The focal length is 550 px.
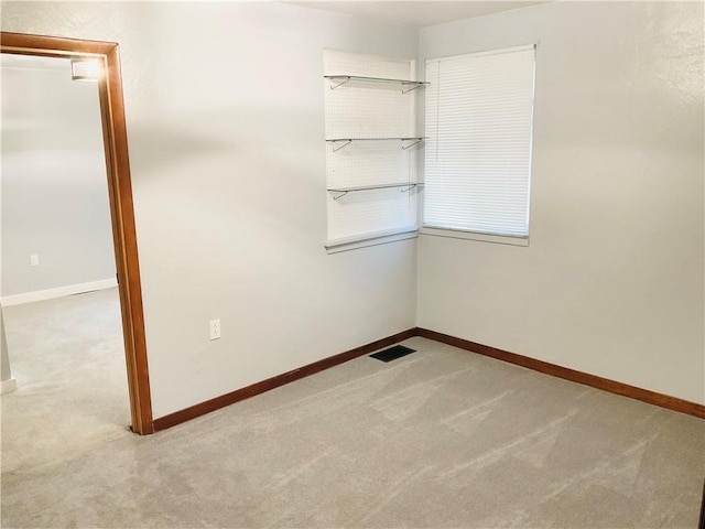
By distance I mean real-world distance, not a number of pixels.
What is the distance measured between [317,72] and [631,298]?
2326 mm

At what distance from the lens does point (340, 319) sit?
387 cm

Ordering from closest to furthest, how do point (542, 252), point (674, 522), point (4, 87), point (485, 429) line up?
point (674, 522) < point (485, 429) < point (542, 252) < point (4, 87)

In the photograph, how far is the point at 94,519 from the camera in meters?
2.26

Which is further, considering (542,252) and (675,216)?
(542,252)

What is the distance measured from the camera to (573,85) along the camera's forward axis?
3.27 m

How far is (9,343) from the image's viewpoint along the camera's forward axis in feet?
14.3

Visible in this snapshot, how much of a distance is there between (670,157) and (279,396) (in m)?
2.60

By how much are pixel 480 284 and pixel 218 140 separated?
2.08 meters

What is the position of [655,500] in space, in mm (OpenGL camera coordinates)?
(1280, -997, -2326)

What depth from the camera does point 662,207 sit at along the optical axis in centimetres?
302

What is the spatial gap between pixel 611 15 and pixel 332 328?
2.53 meters

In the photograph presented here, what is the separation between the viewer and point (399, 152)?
4.10 m

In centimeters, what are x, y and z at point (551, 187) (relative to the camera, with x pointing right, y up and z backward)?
(125, 48, -347)

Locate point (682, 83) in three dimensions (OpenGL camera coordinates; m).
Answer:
(1.71, 0.94, -2.85)

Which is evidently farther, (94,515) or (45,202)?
(45,202)

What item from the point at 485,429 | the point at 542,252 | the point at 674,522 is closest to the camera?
the point at 674,522

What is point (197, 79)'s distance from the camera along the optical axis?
2.90 m

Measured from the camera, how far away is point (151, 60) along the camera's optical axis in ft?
8.89

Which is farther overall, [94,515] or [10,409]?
[10,409]

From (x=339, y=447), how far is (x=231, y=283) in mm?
1119

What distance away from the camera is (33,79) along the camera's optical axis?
5.45 meters

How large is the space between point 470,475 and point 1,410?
2697 mm
